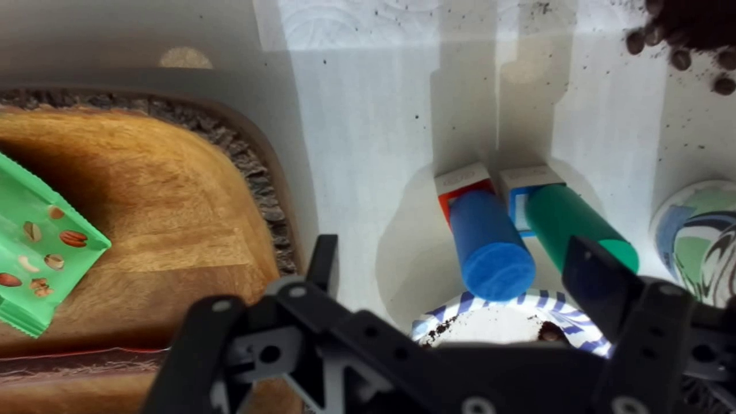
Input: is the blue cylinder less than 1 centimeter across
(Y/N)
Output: N
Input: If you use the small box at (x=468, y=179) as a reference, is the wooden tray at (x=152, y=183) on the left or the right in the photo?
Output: left
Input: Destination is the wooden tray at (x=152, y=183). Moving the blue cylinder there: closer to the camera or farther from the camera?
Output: farther
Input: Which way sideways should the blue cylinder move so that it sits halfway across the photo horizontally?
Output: left
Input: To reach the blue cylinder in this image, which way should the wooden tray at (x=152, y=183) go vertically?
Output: down
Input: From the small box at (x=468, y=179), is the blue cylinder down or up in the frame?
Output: down
